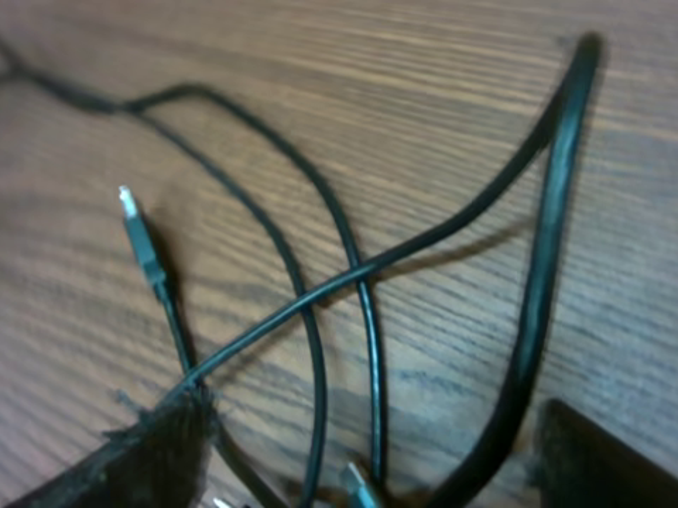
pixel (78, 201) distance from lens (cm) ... 22.8
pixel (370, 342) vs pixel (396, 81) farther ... pixel (396, 81)
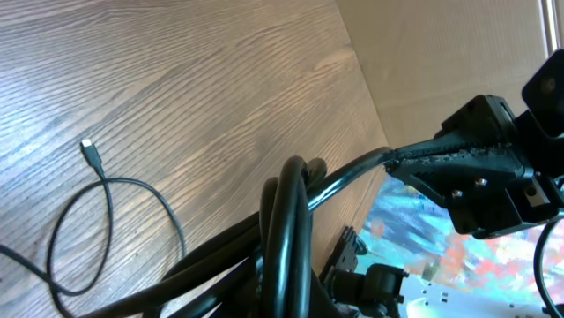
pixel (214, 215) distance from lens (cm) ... 43.6
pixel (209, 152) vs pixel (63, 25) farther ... pixel (209, 152)
